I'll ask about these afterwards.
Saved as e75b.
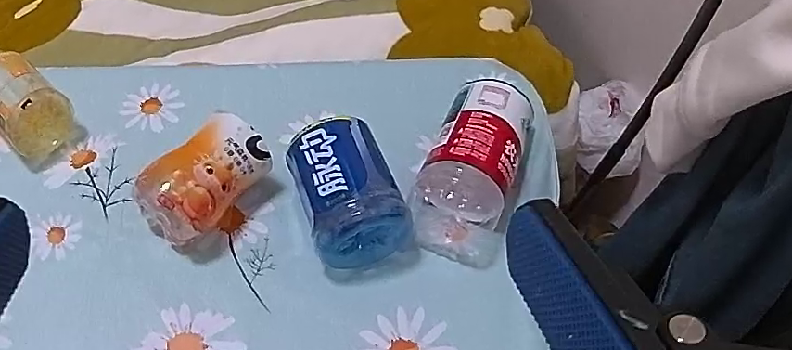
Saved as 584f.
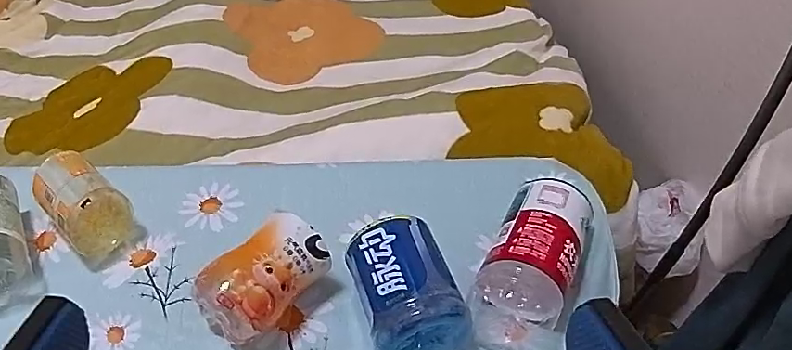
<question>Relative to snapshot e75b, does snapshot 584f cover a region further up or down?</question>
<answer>up</answer>
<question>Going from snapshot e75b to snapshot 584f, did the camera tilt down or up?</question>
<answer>up</answer>
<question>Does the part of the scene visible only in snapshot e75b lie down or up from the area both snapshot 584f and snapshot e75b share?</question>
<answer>down</answer>
